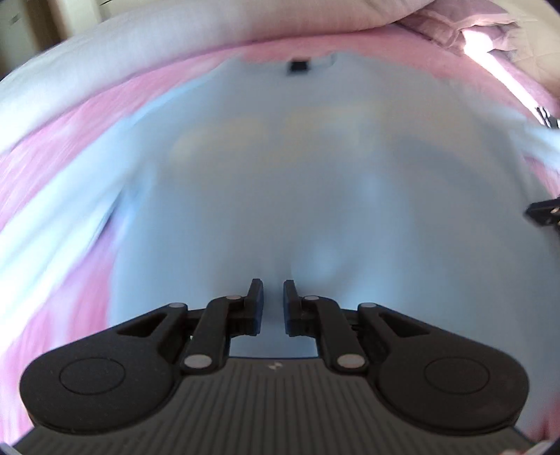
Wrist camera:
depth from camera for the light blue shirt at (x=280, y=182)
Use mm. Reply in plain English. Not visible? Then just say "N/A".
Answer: Judging by eye, the light blue shirt at (x=280, y=182) is 210 mm from the camera.
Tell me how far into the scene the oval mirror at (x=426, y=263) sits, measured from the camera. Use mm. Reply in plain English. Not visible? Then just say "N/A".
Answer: N/A
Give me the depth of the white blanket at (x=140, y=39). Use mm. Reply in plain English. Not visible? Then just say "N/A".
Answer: The depth of the white blanket at (x=140, y=39) is 351 mm.
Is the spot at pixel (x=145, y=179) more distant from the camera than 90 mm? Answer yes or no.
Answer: yes
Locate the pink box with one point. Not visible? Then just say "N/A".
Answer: N/A
